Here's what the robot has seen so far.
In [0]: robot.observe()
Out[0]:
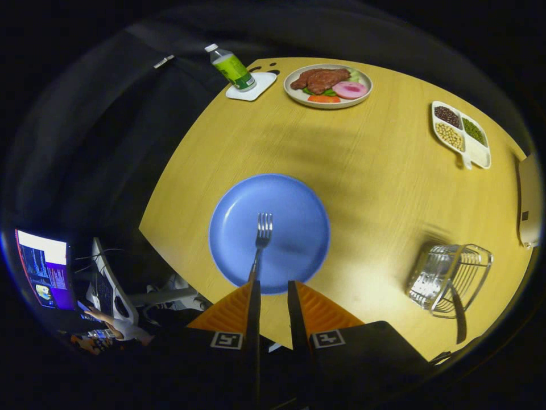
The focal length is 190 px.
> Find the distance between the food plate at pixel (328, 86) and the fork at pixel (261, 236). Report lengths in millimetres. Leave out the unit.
379
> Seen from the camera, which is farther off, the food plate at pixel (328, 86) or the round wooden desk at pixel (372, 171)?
food plate
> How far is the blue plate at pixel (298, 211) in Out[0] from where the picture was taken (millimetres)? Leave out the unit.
280
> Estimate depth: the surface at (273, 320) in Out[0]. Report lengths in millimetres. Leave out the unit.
251
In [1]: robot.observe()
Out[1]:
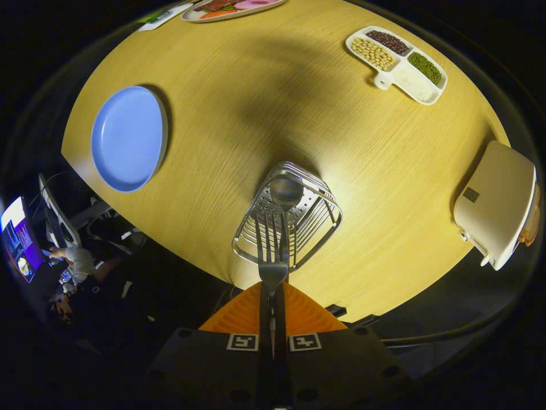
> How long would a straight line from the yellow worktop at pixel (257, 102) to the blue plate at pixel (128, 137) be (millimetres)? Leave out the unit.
227
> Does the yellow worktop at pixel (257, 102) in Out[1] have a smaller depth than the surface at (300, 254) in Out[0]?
yes
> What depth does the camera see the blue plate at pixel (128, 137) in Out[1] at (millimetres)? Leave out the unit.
223
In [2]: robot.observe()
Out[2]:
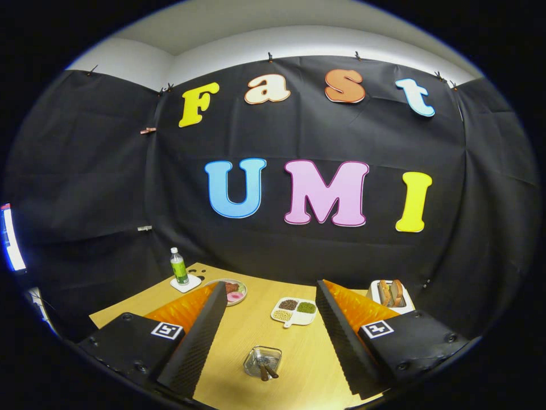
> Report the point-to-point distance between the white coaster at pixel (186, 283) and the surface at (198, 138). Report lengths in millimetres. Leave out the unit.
877
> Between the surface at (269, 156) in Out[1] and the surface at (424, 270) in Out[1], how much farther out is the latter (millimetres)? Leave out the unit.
47
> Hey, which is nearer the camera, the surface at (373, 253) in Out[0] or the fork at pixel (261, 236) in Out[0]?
surface at (373, 253) in Out[0]
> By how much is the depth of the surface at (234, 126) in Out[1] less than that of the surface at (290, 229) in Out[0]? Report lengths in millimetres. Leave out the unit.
64
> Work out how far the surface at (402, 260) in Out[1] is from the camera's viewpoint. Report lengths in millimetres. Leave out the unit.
269
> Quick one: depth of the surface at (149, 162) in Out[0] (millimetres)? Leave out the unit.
788
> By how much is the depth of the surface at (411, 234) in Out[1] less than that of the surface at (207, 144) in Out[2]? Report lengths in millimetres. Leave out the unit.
672
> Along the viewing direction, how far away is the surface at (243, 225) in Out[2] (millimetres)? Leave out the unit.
905
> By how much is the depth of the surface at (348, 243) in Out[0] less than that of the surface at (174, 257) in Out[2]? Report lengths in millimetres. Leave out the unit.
494
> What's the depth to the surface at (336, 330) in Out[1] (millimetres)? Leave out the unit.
59
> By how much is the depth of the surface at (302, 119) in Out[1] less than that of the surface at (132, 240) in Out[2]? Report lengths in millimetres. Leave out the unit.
754
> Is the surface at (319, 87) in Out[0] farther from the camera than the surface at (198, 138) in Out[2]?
no
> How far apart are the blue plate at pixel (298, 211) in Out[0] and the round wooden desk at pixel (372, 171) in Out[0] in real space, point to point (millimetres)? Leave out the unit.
140
